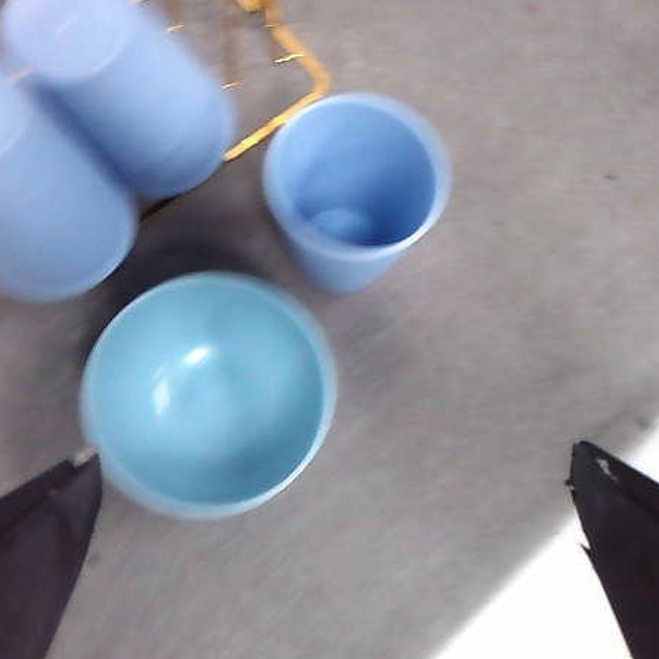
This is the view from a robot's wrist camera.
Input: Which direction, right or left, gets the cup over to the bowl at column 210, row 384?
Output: right
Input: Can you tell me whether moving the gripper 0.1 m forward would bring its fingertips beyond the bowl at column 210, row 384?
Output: no
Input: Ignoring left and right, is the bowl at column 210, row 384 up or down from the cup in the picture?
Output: down
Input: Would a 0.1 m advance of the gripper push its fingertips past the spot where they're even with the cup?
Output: no
